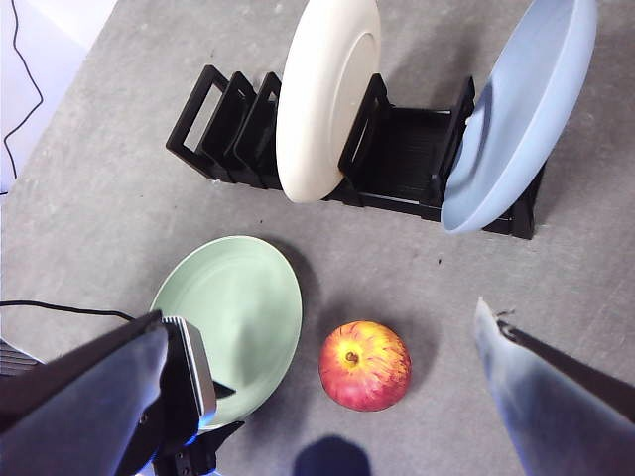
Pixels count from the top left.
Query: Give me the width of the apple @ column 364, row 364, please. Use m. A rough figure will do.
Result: 0.07 meters
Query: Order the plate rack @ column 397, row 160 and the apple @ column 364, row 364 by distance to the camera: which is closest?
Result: the apple
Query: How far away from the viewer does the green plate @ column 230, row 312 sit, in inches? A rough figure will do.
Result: 19 inches
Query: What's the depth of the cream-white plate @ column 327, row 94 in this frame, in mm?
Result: 337 millimeters
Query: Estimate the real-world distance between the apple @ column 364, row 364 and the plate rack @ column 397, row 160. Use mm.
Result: 225 millimeters
